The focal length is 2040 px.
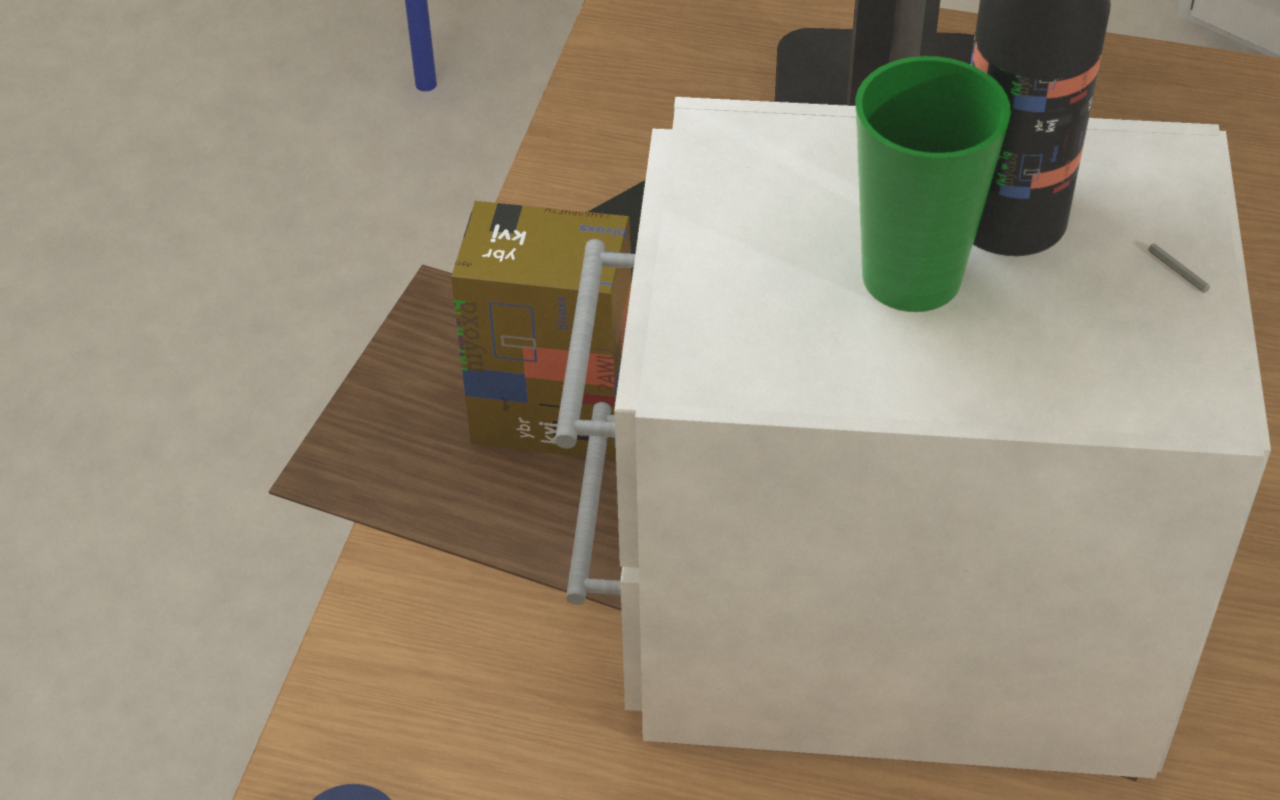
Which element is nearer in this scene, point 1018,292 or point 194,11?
point 1018,292

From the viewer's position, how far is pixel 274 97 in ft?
8.623

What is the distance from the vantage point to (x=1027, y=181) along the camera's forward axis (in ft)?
3.266

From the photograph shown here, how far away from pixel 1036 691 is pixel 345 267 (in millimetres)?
1466

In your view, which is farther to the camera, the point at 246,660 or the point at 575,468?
the point at 246,660

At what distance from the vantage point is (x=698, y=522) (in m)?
1.023

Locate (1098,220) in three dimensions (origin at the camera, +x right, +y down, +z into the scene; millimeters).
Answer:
(236, -92, 1050)

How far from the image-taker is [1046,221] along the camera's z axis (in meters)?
1.020

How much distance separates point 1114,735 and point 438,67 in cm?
173.3

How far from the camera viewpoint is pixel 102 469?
222.4 cm

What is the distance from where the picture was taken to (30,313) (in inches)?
93.72

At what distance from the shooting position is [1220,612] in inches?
48.79

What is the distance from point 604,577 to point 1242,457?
44.2cm

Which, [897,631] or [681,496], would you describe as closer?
[681,496]

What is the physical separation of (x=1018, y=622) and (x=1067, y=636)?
0.028 m

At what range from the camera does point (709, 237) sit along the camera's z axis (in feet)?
3.432

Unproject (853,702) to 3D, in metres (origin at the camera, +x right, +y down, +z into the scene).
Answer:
(0.118, 0.168, 1.132)
